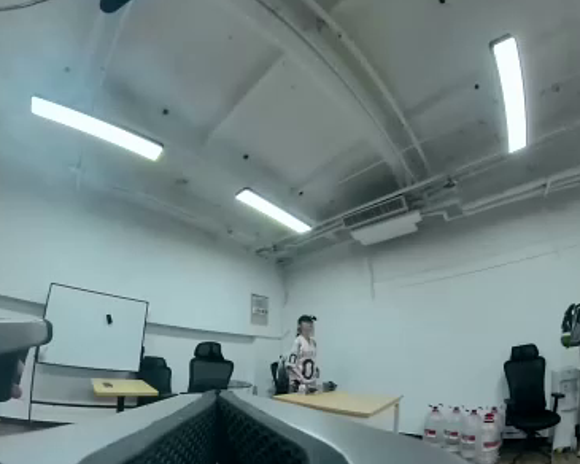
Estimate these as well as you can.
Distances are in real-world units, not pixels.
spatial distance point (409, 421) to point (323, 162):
12 feet
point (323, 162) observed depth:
11 feet
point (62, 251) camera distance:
7 feet
